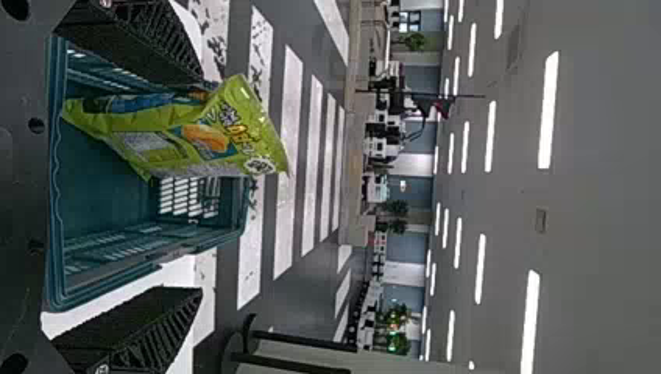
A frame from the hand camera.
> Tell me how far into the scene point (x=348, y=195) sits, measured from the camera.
Approximately 6994 millimetres.
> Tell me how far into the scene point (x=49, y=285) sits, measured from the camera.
Approximately 217 millimetres.
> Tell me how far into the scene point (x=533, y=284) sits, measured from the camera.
Approximately 3736 millimetres.
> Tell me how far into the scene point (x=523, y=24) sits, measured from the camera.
Approximately 4794 millimetres.
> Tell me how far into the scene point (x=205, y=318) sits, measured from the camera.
Approximately 2100 millimetres.
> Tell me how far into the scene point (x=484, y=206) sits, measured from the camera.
Approximately 6226 millimetres.
